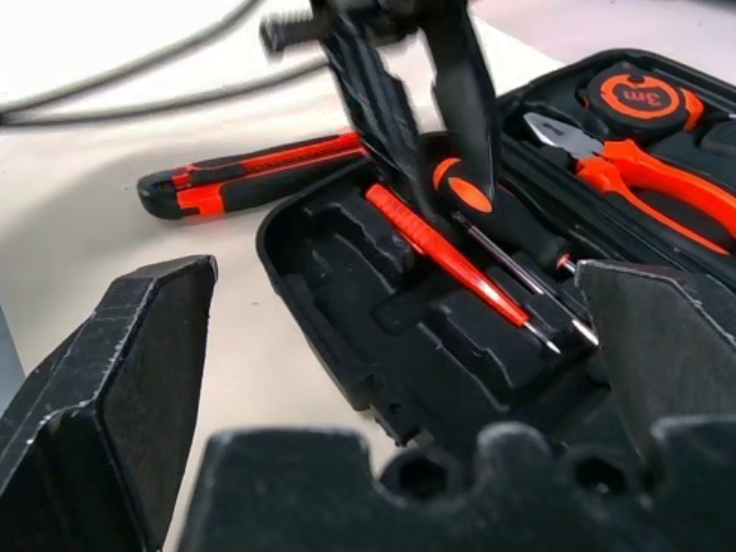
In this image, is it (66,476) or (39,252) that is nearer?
(66,476)

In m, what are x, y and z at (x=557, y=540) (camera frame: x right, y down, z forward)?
(0.014, 0.019, 0.043)

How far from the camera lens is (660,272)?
0.082 metres

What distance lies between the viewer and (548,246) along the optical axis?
0.264m

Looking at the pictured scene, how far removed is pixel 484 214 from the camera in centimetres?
28.0

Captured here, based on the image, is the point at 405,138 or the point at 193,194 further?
the point at 193,194

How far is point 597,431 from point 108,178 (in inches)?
11.31

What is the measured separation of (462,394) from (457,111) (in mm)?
121

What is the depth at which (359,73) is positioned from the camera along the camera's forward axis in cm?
24.6

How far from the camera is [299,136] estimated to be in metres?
0.357

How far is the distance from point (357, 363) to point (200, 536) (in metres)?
0.189

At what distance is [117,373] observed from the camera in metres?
0.061

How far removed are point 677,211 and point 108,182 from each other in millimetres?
301

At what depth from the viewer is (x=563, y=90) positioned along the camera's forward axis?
13.72 inches

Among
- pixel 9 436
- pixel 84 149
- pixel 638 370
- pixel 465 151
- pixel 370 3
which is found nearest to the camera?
pixel 9 436

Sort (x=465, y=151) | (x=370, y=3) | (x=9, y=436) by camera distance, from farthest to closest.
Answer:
(x=465, y=151) > (x=370, y=3) > (x=9, y=436)

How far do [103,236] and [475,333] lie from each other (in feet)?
0.656

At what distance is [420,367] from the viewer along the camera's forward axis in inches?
9.42

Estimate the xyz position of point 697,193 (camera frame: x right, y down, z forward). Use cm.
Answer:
(15.6, -4.0, 28.2)

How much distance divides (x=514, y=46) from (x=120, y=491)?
0.422 metres

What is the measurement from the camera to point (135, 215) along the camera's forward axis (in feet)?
1.053

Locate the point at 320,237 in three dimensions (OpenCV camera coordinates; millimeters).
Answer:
(-23, -19, 291)

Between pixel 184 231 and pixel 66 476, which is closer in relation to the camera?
pixel 66 476
